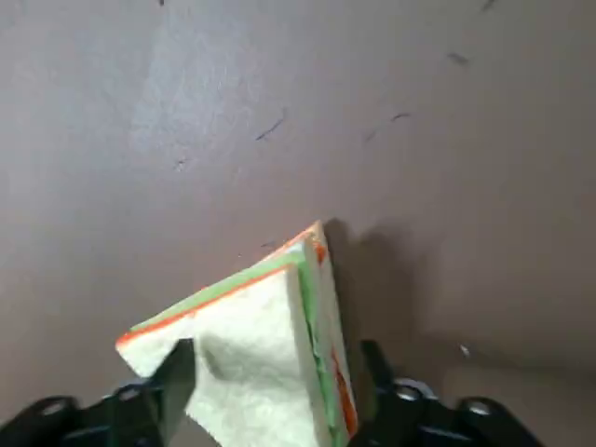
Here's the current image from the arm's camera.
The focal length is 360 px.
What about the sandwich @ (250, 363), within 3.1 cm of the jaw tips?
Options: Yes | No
Yes
